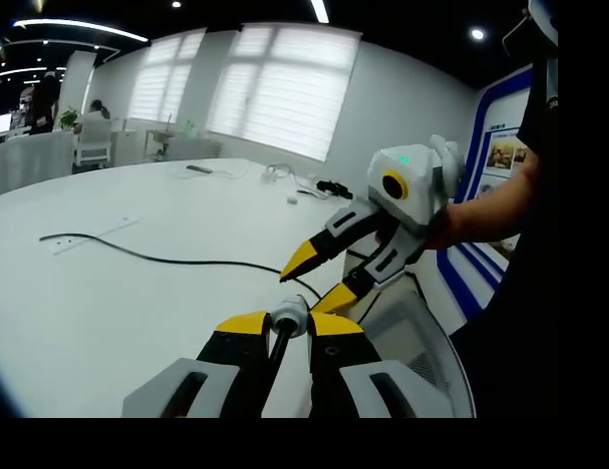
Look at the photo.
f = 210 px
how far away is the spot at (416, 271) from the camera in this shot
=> That's 7.0 feet.
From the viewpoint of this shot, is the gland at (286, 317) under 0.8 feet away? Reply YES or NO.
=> YES
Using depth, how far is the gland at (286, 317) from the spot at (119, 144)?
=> Around 11.8 feet, point to point.
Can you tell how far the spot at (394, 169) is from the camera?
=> I'd estimate 0.5 feet.
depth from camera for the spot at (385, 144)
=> I'd estimate 6.8 feet.
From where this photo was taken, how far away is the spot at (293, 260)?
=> About 0.7 feet.
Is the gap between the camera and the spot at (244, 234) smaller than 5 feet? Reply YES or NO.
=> YES
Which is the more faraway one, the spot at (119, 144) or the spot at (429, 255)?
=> The spot at (119, 144).
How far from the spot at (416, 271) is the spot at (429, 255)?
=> Approximately 1.1 feet.
